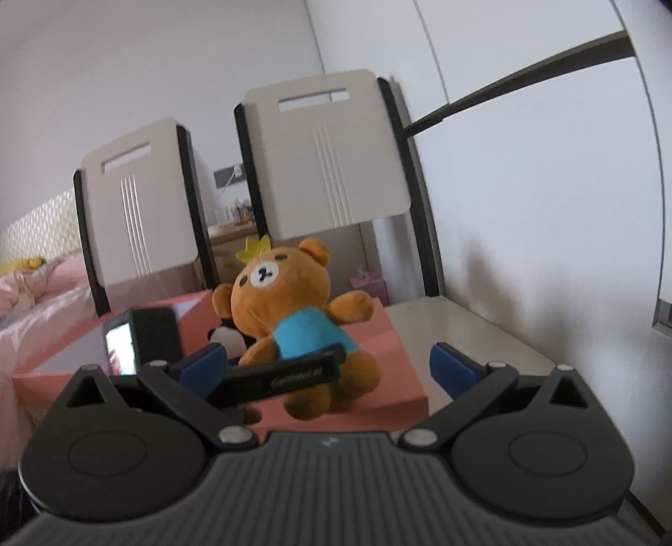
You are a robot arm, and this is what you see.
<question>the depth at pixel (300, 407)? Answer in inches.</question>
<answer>9.2 inches</answer>
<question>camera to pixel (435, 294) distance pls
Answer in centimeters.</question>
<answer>64.4 centimeters</answer>
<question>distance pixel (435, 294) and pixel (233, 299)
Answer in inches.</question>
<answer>17.8 inches</answer>
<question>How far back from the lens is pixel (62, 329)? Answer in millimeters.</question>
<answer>493 millimeters</answer>
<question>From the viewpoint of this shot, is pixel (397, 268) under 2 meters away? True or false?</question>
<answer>True</answer>
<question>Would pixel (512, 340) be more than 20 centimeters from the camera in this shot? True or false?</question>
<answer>True</answer>
